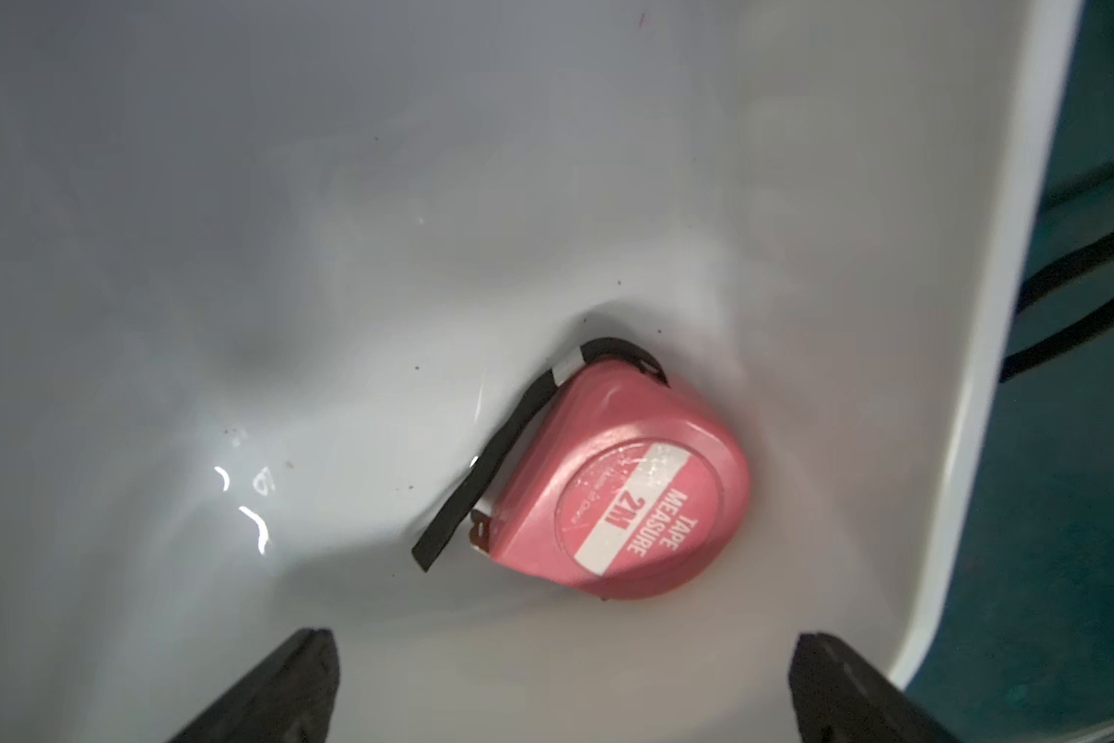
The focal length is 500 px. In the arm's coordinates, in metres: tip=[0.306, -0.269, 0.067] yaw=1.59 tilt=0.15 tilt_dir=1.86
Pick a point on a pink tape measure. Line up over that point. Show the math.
Pink tape measure: pixel (625, 499)
Where the gripper would land: (547, 539)
Offset right in the image ≈ 0.020 m
Offset up in the image ≈ 0.011 m
Image right, in the arm's axes = (cos(yaw), sin(yaw)) = (cos(1.59), sin(1.59)) = (-0.019, 1.000)
Image up, in the arm's axes = (-sin(yaw), cos(yaw)) = (-1.000, -0.019)
Move = offset right * image right + offset up * image up = 0.020 * (-0.019, 1.000) + 0.011 * (-1.000, -0.019) = (-0.011, 0.020) m
Target = tip + move = (0.306, -0.269) + (-0.011, 0.020) = (0.295, -0.249) m
Length of the move = sqrt((-0.011)^2 + 0.020^2) = 0.023 m
Lined up to begin with (within 0.02 m)? 0.023 >= 0.02, so no
